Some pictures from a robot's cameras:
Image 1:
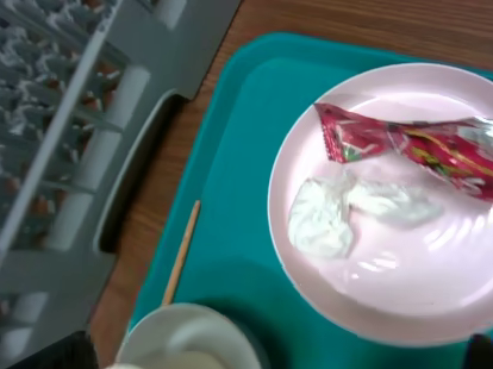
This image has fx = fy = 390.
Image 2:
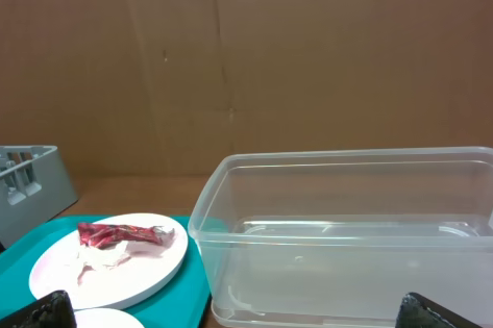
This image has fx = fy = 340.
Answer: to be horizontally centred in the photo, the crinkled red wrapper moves right.
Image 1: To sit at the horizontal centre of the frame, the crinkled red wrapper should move left.
